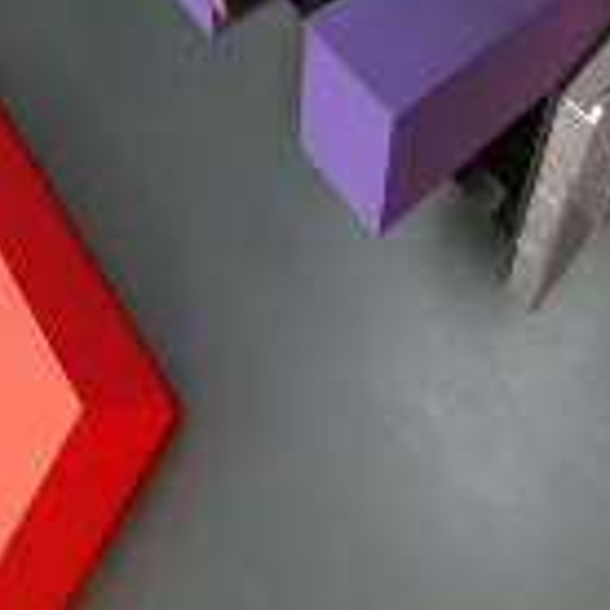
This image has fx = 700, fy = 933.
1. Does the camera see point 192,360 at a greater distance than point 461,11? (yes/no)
yes
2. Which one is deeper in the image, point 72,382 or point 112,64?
point 112,64
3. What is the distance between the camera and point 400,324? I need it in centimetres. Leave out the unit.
23.7
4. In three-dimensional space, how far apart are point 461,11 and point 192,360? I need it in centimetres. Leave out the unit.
16.0
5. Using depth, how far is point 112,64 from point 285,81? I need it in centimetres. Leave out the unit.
9.3
